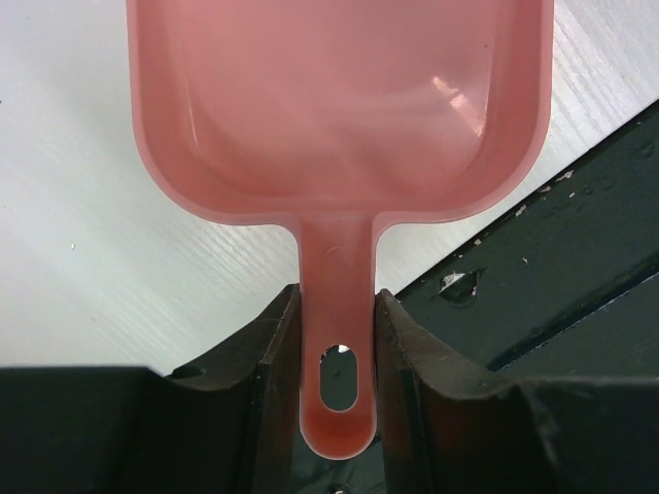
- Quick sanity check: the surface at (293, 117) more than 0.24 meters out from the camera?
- no
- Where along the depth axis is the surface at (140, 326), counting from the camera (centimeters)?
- 21.6 centimeters
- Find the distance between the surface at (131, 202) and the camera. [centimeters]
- 19.1 centimeters
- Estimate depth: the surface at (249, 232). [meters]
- 0.192 meters
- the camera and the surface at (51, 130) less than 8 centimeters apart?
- no
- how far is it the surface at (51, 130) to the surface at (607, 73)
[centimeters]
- 23.7 centimeters
